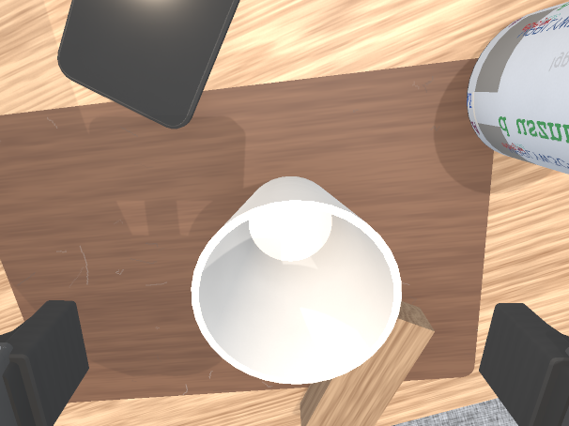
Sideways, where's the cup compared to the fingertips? Something like 11 mm to the right.
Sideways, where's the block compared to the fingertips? Something like 58 mm to the right.
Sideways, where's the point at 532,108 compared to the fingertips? Something like 101 mm to the right.
